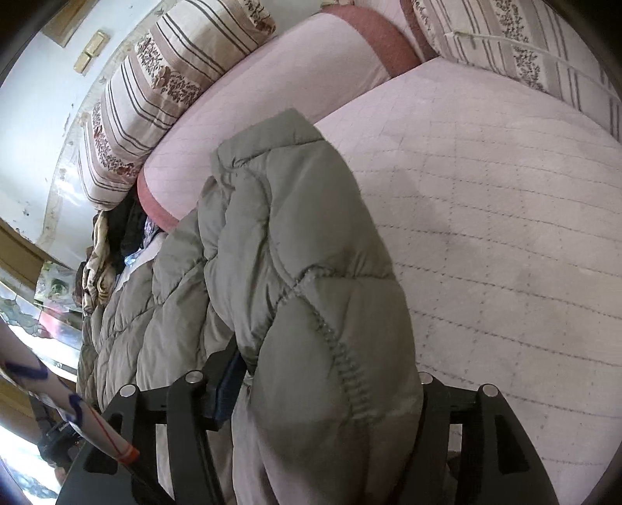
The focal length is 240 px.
What distance is the mattress near (486, 202) from the camera at?
=> Maybe 6.4in.
What's the camera-distance offset of the surface at (376, 215) beyond the jacket near (296, 241)?
=> The surface at (376, 215) is 5.2in farther back.
Of the surface at (370, 171) and the surface at (499, 258), which has the smaller depth?
=> Going with the surface at (499, 258).
depth from camera for the surface at (490, 196)
=> I'd say 6.4in.
the camera and the surface at (485, 215) more than 10in apart? (Y/N)
=> N.
